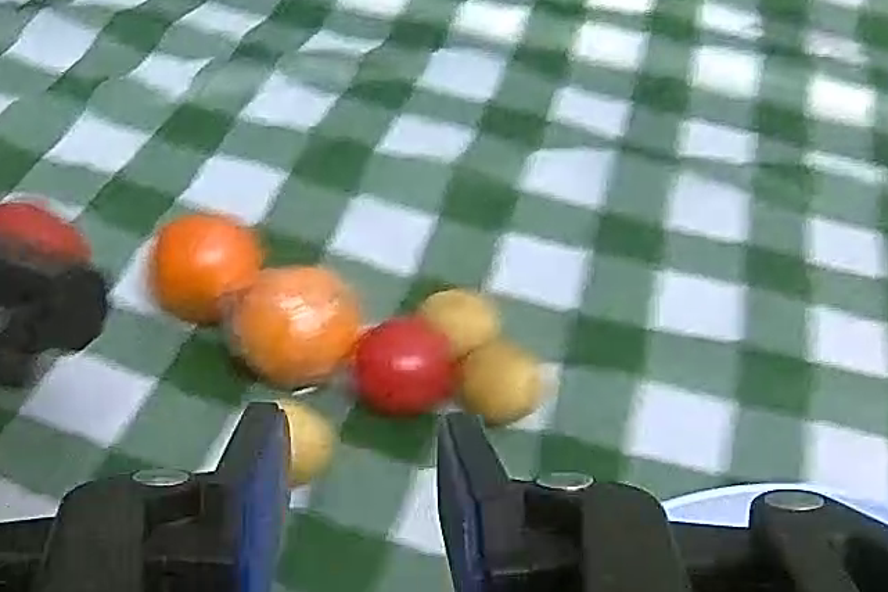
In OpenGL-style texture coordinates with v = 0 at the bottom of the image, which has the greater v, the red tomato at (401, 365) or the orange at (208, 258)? The orange.
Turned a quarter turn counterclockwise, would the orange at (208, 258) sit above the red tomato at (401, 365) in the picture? No.
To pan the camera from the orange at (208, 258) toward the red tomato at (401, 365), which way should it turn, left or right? Right.
